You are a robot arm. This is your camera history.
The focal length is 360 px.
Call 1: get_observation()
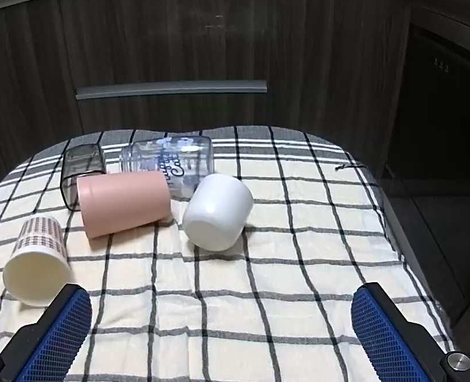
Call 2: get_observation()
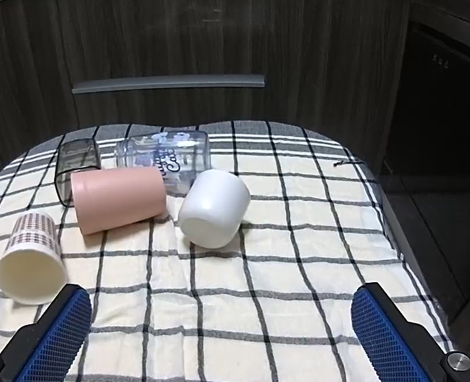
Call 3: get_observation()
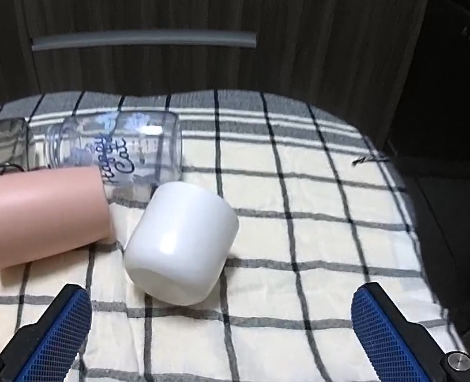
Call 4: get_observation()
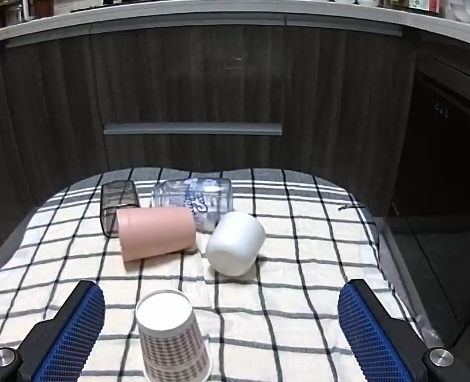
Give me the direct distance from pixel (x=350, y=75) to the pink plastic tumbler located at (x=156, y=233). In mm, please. 792
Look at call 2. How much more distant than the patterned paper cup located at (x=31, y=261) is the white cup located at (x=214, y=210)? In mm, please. 64
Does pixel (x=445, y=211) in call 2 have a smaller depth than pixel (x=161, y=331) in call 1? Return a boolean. false
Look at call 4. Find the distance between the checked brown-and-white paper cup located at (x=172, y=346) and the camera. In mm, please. 282
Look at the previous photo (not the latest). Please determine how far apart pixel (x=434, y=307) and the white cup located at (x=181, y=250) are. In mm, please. 208
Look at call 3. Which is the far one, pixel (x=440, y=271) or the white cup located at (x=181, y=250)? pixel (x=440, y=271)
